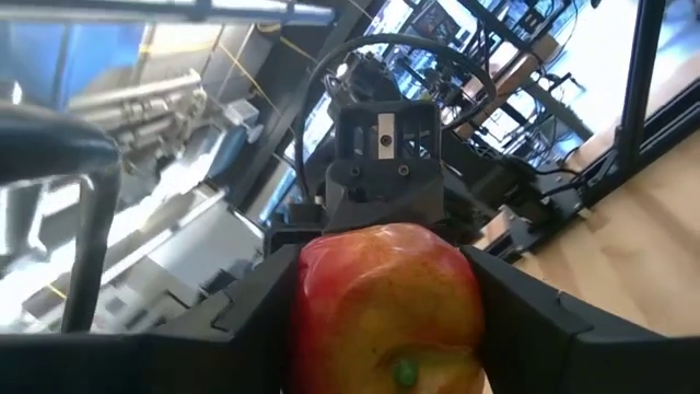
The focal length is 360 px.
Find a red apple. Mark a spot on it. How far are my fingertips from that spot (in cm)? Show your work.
Where the fingertips would meet: pixel (385, 263), depth ≈ 11.0 cm
Red apple: pixel (387, 316), depth ≈ 7.7 cm
Forward = object depth − fingertip depth = 7.7 − 11.0 = -3.3 cm
Right of the fingertips ≈ -0.2 cm
Down from the fingertips ≈ 0.6 cm
Distance = √(forward² + right² + down²) = √((-3.3)² + (-0.2)² + 0.6²) = 3.4 cm
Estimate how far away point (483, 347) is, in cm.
8.6
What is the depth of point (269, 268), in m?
0.086
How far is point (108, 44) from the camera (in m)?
2.739
